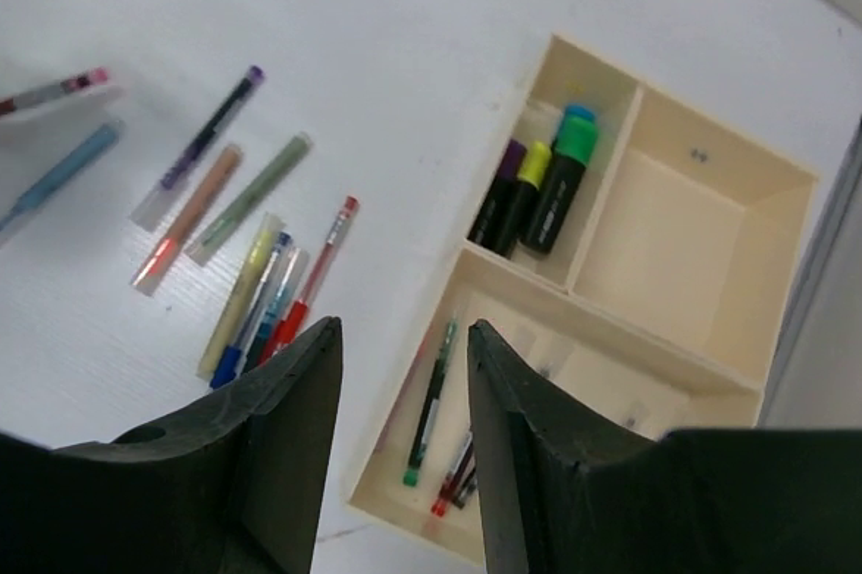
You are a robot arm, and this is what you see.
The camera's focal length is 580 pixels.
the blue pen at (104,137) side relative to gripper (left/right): left
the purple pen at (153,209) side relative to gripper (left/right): left
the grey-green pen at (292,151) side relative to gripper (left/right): left
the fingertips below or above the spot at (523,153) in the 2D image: below
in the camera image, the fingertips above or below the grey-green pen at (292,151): below
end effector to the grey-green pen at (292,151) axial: 9.4 inches
